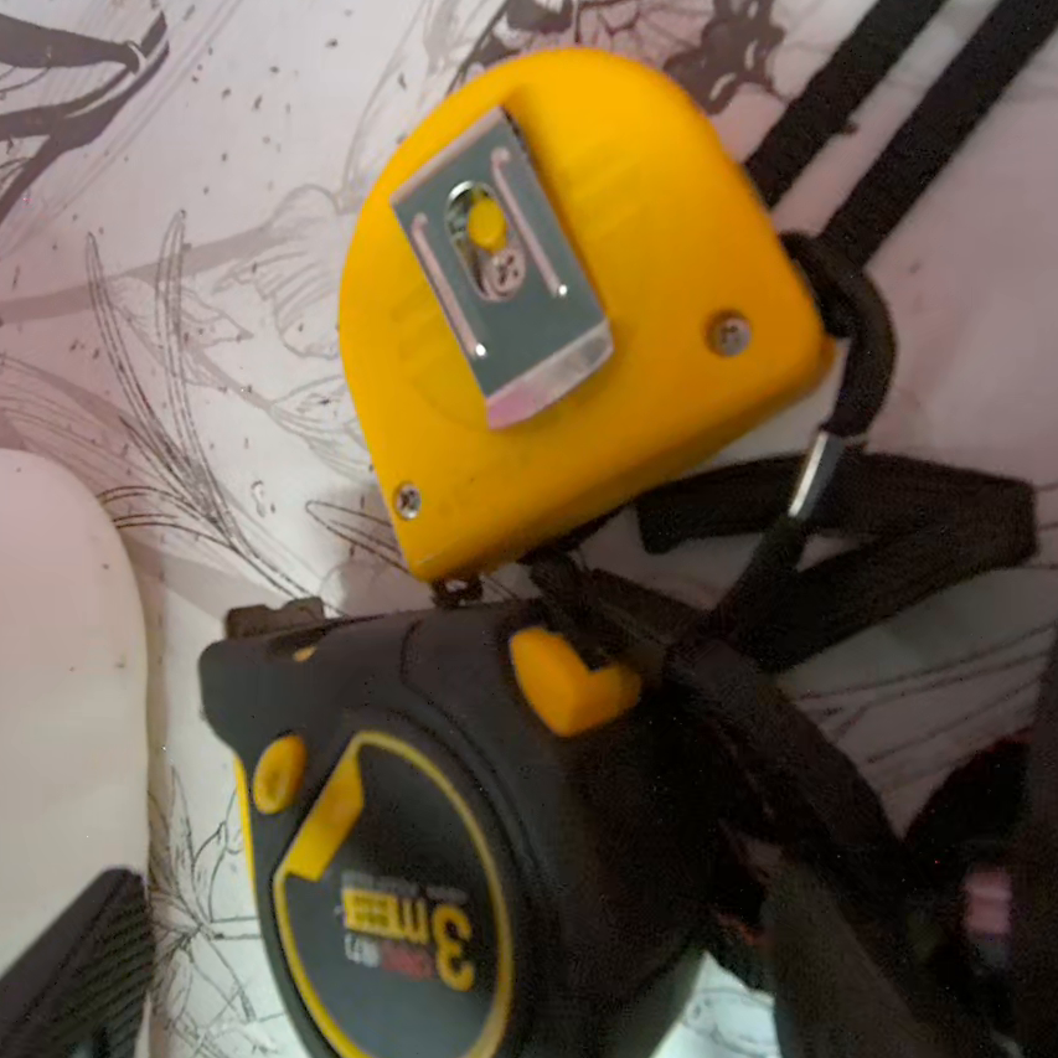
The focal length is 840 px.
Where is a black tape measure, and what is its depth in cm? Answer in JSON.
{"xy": [474, 815], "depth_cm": 9.4}
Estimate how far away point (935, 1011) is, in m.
0.071
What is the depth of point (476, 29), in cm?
13.4
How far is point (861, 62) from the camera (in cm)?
10.3
